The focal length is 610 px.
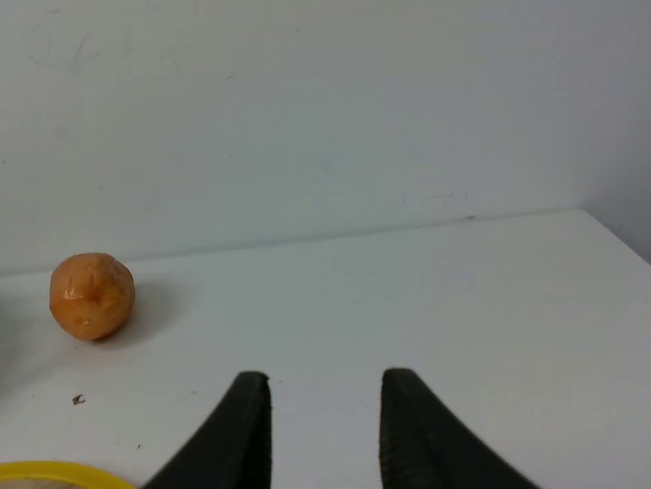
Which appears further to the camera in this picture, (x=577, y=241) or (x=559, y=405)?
(x=577, y=241)

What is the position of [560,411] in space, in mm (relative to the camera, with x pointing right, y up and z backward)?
(133, -95, -354)

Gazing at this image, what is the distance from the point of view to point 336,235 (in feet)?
1.90

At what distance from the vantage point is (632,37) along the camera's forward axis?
0.51 m

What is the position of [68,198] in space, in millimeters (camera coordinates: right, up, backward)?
(-230, 41, -544)

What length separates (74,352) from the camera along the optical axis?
447mm

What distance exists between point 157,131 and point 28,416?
0.816 ft

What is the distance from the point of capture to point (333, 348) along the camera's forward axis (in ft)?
1.38

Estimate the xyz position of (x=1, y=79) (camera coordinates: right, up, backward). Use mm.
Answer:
(-260, 133, -490)

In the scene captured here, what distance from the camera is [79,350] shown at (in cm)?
44.8

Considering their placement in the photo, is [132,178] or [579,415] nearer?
[579,415]

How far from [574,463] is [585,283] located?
18.3 cm

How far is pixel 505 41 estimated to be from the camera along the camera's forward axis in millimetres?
503

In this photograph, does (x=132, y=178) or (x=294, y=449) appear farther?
(x=132, y=178)

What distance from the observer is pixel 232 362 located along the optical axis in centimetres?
41.9

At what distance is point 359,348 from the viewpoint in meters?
0.42

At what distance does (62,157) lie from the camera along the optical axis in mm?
525

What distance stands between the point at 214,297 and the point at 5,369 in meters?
0.16

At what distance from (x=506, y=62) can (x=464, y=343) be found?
0.24 meters

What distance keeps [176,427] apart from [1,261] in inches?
12.16

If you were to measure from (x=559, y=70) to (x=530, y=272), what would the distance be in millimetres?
171
